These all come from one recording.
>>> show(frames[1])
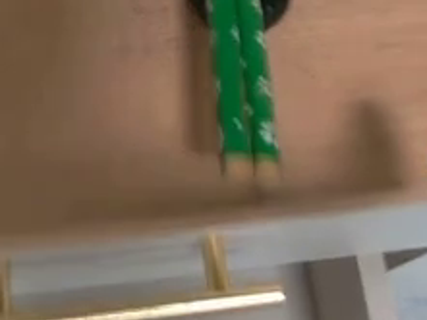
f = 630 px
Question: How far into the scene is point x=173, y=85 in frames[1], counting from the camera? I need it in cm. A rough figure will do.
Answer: 17 centimetres

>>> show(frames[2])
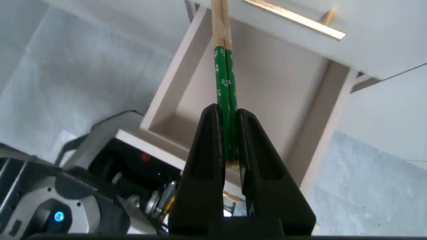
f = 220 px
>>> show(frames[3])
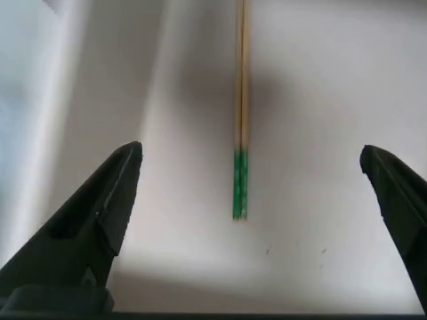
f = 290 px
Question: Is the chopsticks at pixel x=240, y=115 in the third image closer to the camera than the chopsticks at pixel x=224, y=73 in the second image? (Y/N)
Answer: N

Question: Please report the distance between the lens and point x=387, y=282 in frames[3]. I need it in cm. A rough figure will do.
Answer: 28 centimetres

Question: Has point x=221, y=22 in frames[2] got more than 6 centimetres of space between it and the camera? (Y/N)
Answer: Y

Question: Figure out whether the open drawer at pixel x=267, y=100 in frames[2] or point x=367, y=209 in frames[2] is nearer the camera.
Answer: the open drawer at pixel x=267, y=100 in frames[2]

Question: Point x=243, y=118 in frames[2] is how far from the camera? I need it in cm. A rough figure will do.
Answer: 12 centimetres

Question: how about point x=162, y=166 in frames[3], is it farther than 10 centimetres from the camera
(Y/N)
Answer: Y

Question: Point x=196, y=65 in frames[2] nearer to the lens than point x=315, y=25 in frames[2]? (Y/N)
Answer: N

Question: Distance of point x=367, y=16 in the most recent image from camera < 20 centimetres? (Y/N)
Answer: N

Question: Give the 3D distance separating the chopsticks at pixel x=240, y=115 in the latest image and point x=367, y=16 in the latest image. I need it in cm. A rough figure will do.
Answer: 18 centimetres

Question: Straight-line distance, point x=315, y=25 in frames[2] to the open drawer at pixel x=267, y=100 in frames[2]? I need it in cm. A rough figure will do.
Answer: 28 centimetres

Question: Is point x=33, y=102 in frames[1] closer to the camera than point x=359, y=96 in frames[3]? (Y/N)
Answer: Y

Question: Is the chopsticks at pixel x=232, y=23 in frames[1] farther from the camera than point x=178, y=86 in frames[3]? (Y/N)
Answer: N

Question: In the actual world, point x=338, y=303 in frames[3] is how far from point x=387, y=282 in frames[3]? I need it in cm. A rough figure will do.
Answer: 5 centimetres

